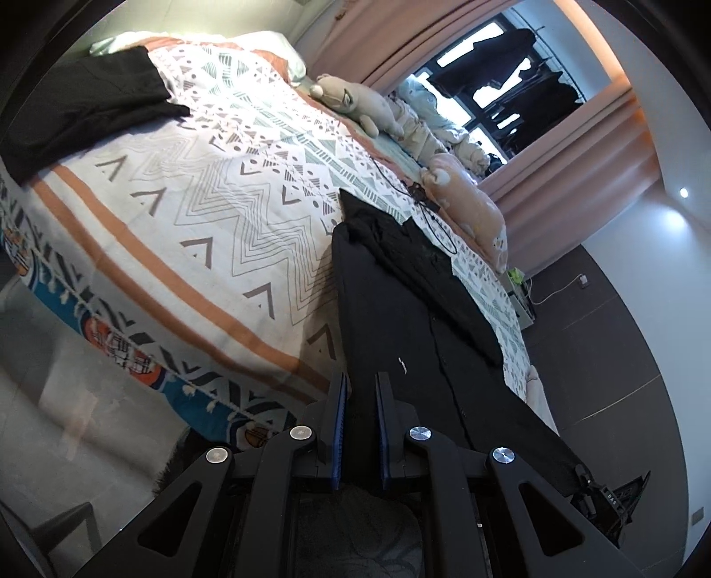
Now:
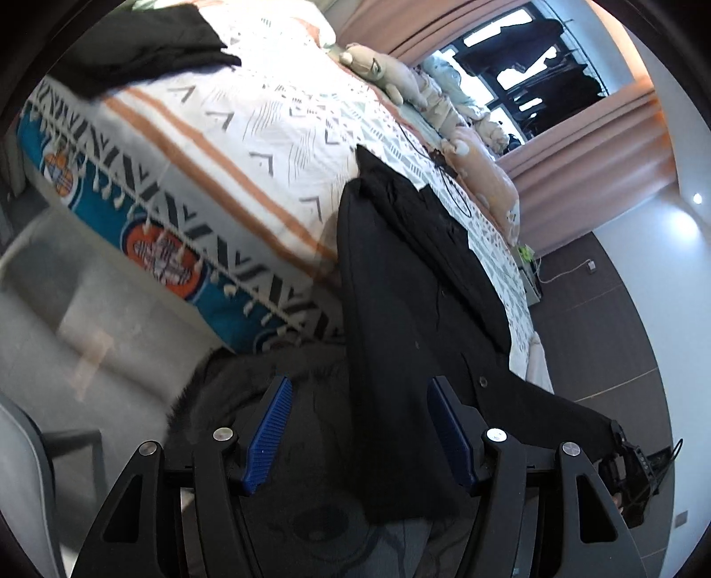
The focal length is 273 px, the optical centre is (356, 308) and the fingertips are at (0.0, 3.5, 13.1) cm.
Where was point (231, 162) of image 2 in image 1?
[160, 260]
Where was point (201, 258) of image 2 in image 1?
[152, 361]
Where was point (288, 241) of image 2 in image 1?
[233, 352]
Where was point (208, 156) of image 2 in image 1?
[133, 256]
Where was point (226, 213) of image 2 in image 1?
[160, 325]
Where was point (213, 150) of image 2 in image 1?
[139, 246]
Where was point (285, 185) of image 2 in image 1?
[226, 278]
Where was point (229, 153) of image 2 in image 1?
[157, 247]
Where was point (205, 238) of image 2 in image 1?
[149, 345]
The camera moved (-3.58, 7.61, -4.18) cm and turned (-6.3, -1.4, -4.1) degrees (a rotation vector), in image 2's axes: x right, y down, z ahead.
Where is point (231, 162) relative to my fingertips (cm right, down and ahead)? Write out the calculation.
In image 1: (160, 260)
Lens distortion: too large to triangulate
Depth ≈ 23.4 cm
Right of the camera ≈ -13.0 cm
Down from the camera ≈ -15.2 cm
Offset = (right, down, depth) - fingertips = (-13.0, -15.2, 23.4) - (0.0, 3.5, 13.1) = (-13.0, -18.7, 10.3) cm
If I closed now, would that point be between the fingertips? no
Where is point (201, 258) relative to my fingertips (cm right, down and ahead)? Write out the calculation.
In image 1: (152, 361)
Lens distortion: too large to triangulate
Depth ≈ 28.9 cm
Right of the camera ≈ -18.7 cm
Down from the camera ≈ -6.1 cm
Offset = (right, down, depth) - fingertips = (-18.7, -6.1, 28.9) - (0.0, 3.5, 13.1) = (-18.7, -9.6, 15.8) cm
If I closed now, would that point be between the fingertips? no
